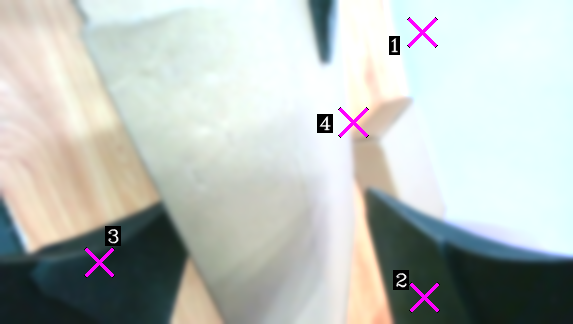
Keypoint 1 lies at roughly 64 centimetres from the camera.
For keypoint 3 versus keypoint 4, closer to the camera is keypoint 3.
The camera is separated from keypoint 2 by 9 centimetres.
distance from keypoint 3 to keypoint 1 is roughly 74 centimetres
